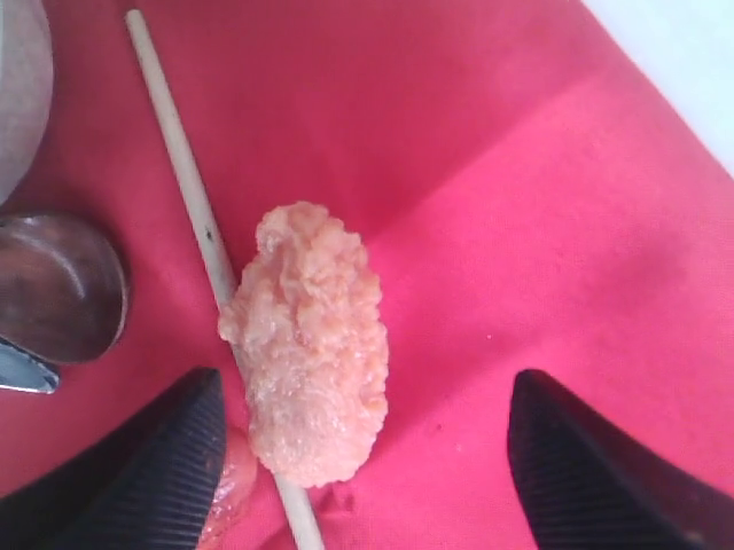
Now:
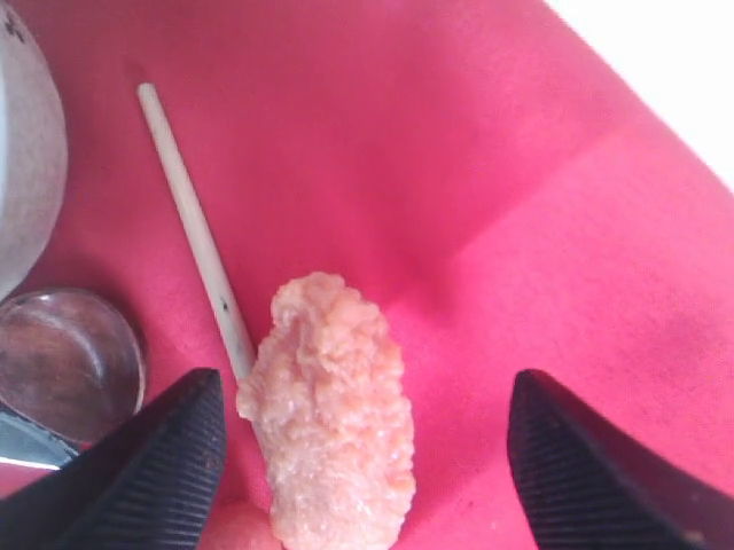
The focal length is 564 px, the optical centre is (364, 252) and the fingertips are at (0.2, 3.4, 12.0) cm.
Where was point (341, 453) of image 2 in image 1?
[319, 371]
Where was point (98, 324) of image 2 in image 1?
[81, 250]
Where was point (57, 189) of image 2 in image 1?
[44, 110]
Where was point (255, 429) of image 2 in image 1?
[235, 351]
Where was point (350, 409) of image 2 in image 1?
[330, 330]
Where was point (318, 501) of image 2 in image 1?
[295, 416]
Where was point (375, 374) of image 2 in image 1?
[354, 300]
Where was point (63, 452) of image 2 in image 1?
[43, 376]
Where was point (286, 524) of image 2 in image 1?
[264, 440]
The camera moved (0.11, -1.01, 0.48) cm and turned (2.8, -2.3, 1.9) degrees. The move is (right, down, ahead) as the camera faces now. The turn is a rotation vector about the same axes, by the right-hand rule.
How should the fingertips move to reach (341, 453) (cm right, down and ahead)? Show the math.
Match in image 1: (319, 371)
Lens distortion: small
Corrected for the turn = (319, 371) rotated by (-2.8, 2.3, -1.9) degrees = (346, 401)
Parallax in y = 401 - 453 = -52 px
Pixels from centre = 401 - 252 = 149 px
Depth = (focal length · move down - pixels from centre · move ahead) / parallax = (564 · (-1.01) - 149 · 0.48) / (-52) = (-569.64 - 71.52) / (-52) = -641.16 / (-52) = 12.3 cm
Right of the camera = (x - centre x) · depth / focal length = (341 - 364) · 12.3 / 564 = -0.5 cm
Down from the camera = (y - centre y) · depth / focal length = (453 - 252) · 12.3 / 564 = 4.4 cm
Offset = (right, down, depth) - fingertips = (-0.5, 4.4, 12.3) - (0.2, 3.4, 12.0) = (-0.7, 1.0, 0.3) cm
Is that point where the fingertips would close? maybe
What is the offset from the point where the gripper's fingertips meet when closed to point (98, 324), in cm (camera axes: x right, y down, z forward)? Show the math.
Match in image 1: (81, 250)
Lens distortion: small
Corrected for the turn = (81, 250) rotated by (-2.8, 2.3, -1.9) degrees = (109, 286)
Parallax in y = 286 - 324 = -38 px
Pixels from centre = 286 - 252 = 34 px
Depth = (focal length · move down - pixels from centre · move ahead) / parallax = (564 · (-1.01) - 34 · 0.48) / (-38) = (-569.64 - 16.32) / (-38) = -585.96 / (-38) = 15.4 cm
Right of the camera = (x - centre x) · depth / focal length = (98 - 364) · 15.4 / 564 = -7.3 cm
Down from the camera = (y - centre y) · depth / focal length = (324 - 252) · 15.4 / 564 = 2.0 cm
Offset = (right, down, depth) - fingertips = (-7.3, 2.0, 15.4) - (0.2, 3.4, 12.0) = (-7.5, -1.4, 3.4) cm
Is that point where the fingertips would close? no
